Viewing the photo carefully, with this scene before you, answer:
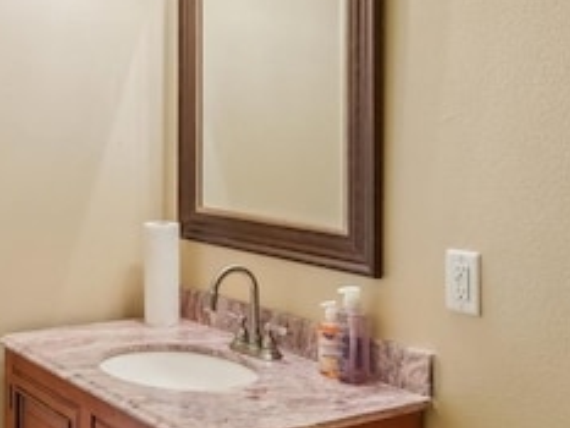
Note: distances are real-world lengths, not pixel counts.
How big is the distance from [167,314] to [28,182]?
0.53 meters

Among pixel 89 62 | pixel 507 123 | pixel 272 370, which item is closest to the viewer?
pixel 507 123

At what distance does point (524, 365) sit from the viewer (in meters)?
1.70

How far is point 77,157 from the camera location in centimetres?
237

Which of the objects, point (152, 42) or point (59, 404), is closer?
point (59, 404)

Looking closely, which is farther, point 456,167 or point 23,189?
point 23,189

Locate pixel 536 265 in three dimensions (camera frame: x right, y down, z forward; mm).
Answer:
(428, 86, 1672)

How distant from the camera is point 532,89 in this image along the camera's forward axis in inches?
65.2

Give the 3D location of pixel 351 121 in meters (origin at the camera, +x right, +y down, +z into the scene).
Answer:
(0.14, -0.21, 1.96)

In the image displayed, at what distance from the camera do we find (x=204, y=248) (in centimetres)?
243

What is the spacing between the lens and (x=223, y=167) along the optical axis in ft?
7.67

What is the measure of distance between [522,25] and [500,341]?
1.89 feet

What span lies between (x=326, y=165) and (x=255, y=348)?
0.47 metres

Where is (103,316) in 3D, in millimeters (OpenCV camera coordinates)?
(-520, 297, 2459)

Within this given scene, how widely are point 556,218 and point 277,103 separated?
0.76 meters

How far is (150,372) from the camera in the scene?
7.04 ft

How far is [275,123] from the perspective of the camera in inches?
85.5

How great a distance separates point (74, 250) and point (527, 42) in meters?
1.31

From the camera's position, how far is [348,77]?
1960mm

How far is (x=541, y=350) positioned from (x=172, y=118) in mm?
1253

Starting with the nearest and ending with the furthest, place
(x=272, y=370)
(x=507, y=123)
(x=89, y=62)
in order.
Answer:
(x=507, y=123) < (x=272, y=370) < (x=89, y=62)

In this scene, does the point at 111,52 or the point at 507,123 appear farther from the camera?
the point at 111,52

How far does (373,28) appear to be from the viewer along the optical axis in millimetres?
1886
